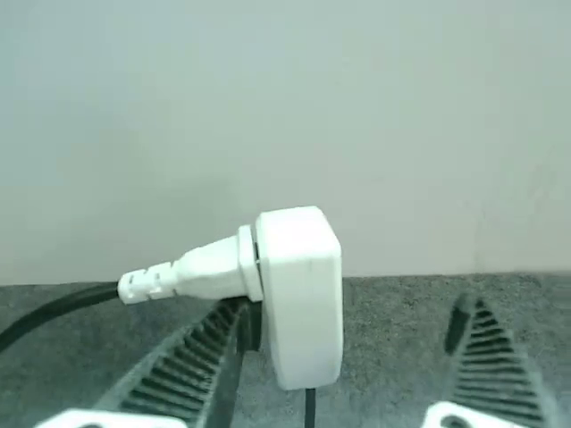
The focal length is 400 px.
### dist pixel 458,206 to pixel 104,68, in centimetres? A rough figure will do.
22cm

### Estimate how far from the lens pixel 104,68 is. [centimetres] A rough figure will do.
19cm

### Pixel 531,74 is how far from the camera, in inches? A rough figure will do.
8in

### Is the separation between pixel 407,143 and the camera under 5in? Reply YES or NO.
NO

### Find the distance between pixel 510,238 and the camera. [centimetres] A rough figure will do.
29cm

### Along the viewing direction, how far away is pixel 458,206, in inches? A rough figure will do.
10in

